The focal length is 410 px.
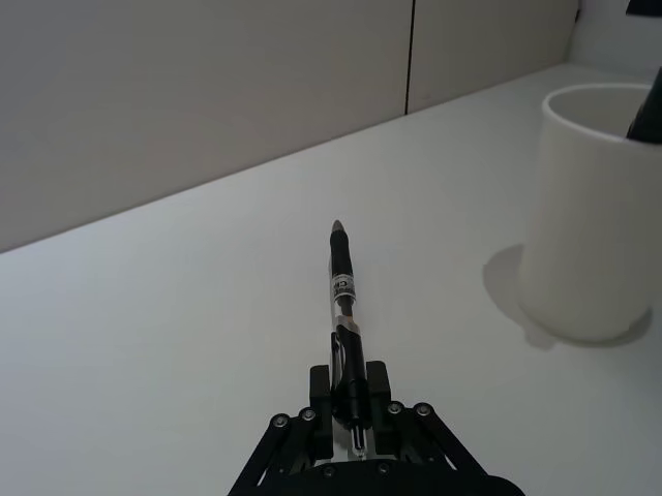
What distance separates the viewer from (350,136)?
18.30 inches

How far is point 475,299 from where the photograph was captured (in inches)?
9.95

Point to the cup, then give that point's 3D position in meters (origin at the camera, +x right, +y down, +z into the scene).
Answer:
[595, 218], at (0.113, -0.010, 0.174)

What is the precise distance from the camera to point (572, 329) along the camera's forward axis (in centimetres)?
21.7

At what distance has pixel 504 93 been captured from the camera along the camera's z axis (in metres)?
0.585

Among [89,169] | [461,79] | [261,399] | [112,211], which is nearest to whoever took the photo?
[261,399]

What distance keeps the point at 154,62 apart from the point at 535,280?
0.306m

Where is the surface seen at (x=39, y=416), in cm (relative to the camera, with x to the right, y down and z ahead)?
(-14.3, 8.6, 19.7)

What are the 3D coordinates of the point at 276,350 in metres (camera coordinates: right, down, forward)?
(-0.031, 0.061, 0.226)

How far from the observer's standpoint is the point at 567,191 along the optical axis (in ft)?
0.585

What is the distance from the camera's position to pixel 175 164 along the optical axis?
0.357 meters

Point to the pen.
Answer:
(343, 301)

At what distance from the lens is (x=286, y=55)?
1.235 feet

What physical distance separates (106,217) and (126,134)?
0.237ft

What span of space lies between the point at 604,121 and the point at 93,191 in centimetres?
35.4

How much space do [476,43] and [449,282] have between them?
1.378ft

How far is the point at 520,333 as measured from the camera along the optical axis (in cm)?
23.0

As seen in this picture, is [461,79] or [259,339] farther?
[461,79]

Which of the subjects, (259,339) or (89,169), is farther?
(89,169)
